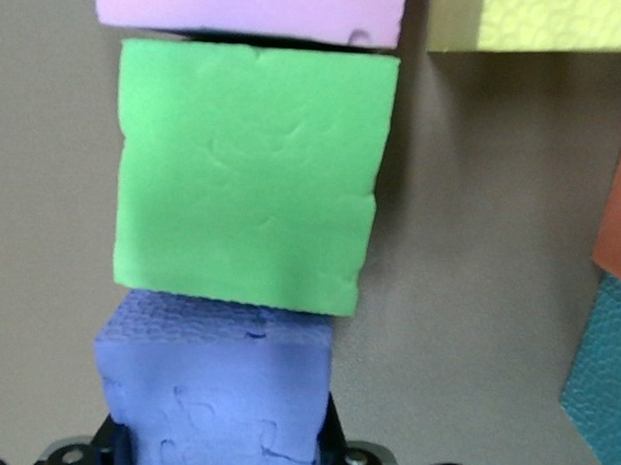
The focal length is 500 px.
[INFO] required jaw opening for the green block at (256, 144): 5.7 centimeters
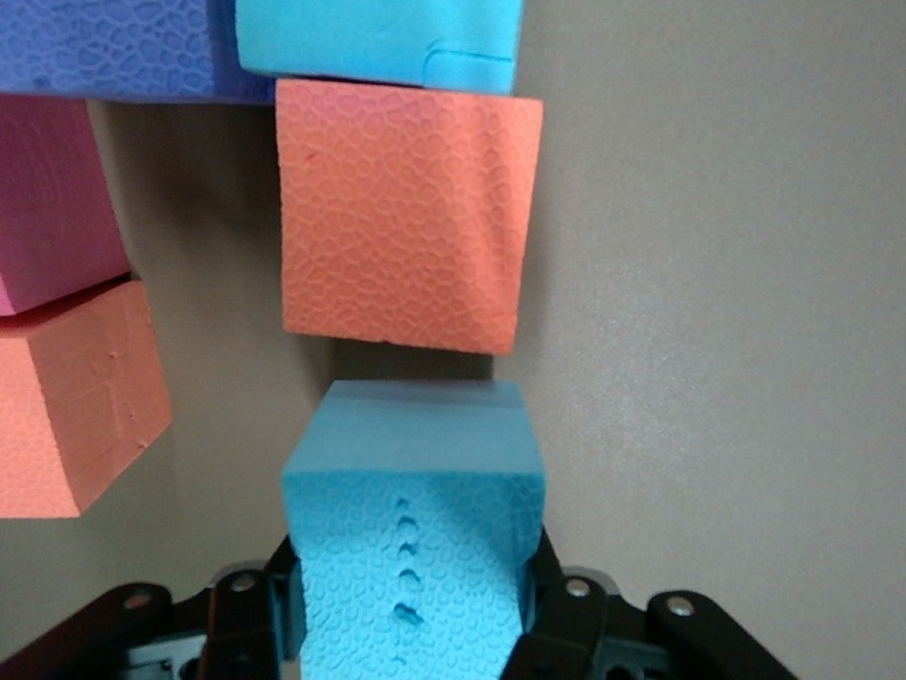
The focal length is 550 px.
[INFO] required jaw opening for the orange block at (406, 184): 5.6 centimeters
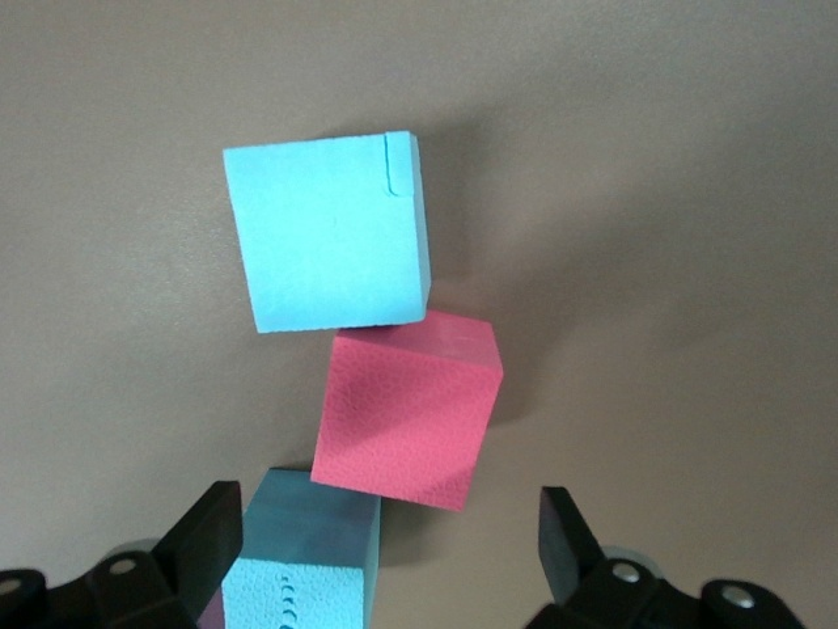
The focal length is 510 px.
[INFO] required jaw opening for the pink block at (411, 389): 5.8 centimeters
